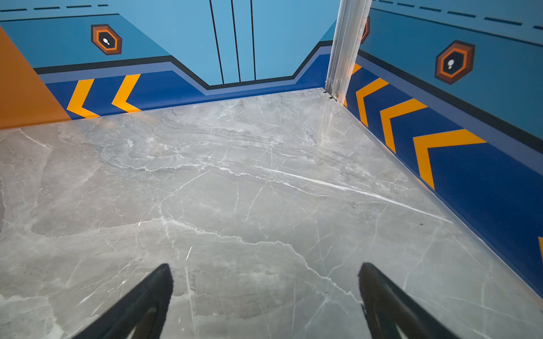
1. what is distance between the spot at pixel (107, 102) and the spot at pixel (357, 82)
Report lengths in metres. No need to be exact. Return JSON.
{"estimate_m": 0.53}
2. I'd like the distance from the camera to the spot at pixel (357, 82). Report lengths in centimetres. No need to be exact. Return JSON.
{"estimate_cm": 41}
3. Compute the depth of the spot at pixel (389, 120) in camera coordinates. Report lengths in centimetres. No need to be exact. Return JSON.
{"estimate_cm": 34}
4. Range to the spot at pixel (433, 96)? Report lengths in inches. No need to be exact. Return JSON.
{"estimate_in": 10}
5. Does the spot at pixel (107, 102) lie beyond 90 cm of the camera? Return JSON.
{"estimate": false}
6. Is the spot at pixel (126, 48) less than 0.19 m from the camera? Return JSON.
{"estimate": false}
